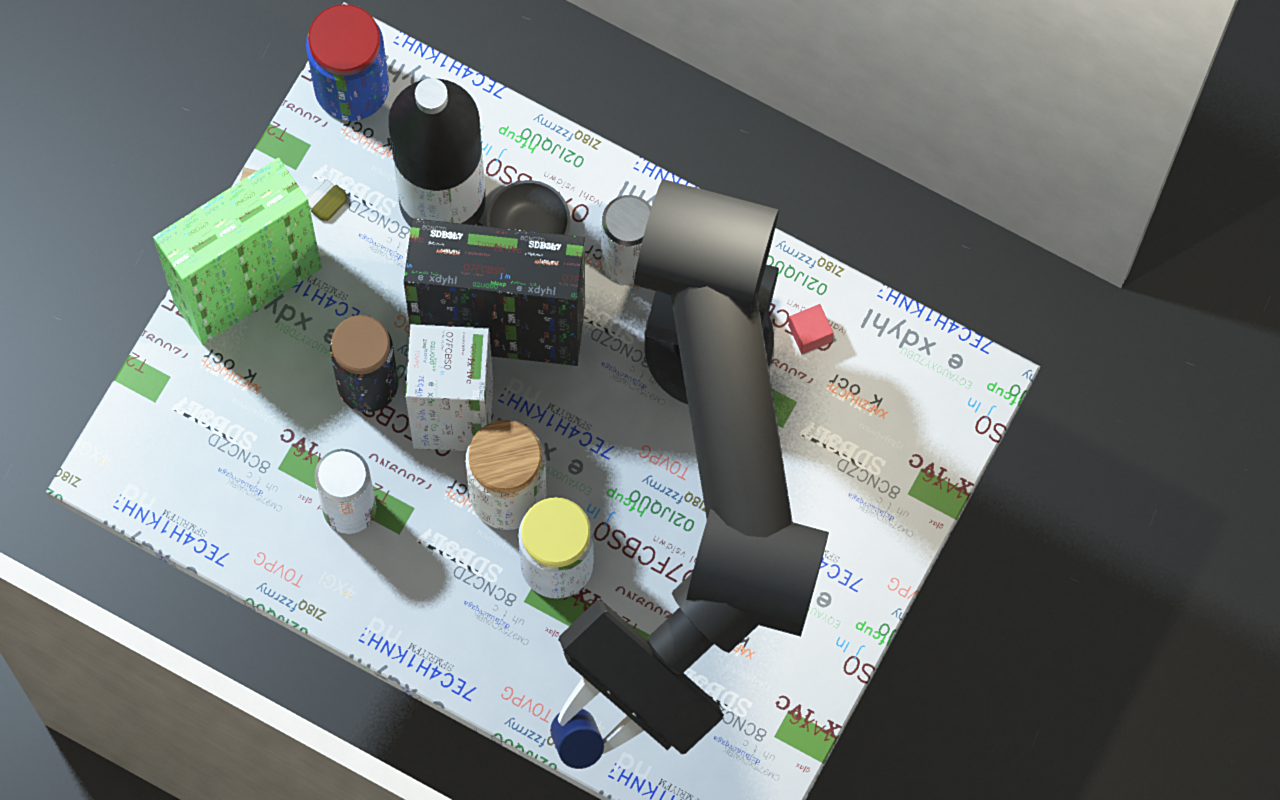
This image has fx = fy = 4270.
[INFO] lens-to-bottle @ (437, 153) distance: 4.07 meters.
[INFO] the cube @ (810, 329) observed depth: 4.24 meters.
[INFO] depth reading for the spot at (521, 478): 4.08 meters.
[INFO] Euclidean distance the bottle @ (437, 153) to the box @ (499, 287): 0.14 meters.
